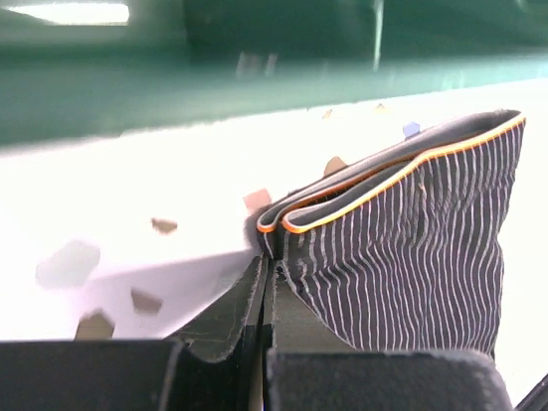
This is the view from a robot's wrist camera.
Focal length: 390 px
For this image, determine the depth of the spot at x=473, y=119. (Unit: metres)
The camera is 0.203 m from the spot at x=473, y=119.
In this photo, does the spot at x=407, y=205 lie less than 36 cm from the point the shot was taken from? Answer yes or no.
Yes.
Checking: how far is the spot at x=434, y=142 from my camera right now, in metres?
Its depth is about 0.185 m.
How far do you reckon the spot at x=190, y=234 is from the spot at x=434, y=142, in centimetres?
Just about 12.5 cm.
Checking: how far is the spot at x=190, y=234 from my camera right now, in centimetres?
It's about 13.5 cm away.
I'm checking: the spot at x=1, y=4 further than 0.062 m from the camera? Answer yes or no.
Yes.
